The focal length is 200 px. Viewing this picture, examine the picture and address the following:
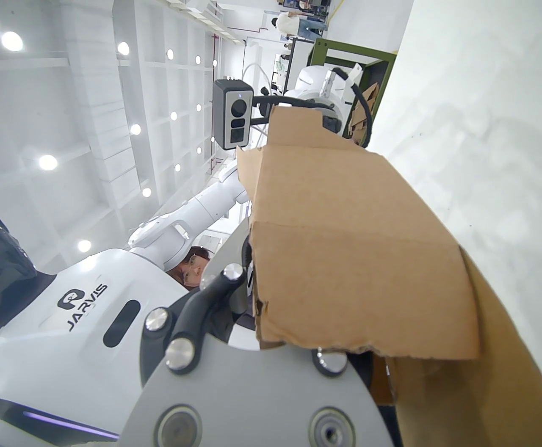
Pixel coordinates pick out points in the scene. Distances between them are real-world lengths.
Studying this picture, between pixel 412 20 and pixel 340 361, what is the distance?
2.116ft

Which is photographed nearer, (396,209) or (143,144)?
(396,209)

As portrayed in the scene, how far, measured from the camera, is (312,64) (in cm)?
81.0

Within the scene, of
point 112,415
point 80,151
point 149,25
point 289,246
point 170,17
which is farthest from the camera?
point 170,17

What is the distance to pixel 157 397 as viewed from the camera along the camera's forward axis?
0.161 feet

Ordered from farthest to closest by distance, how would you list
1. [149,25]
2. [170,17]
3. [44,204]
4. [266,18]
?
[266,18], [170,17], [149,25], [44,204]

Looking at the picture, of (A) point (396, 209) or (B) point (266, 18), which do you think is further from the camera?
(B) point (266, 18)

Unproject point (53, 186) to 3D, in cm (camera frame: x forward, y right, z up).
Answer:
(325.3, -356.1, 46.4)

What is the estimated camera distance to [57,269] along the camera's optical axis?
333.6cm

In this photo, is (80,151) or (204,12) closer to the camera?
(80,151)

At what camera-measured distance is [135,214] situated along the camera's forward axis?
479.9 cm

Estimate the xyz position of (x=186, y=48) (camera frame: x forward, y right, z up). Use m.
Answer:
(5.359, -2.104, 4.562)

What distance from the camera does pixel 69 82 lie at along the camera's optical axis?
3.135m

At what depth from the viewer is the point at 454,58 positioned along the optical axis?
0.916ft

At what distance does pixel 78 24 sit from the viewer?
2839 millimetres

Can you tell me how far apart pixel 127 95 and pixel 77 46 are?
1250 millimetres

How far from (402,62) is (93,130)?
4776 mm

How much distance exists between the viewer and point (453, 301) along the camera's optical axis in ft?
0.193

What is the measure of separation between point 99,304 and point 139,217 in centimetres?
542.2

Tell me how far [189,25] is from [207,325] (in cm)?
762.7

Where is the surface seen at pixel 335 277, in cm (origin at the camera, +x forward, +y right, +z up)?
(6.3, 2.3, -2.0)

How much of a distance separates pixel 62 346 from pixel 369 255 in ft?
1.197

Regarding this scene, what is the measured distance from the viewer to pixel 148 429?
43 millimetres
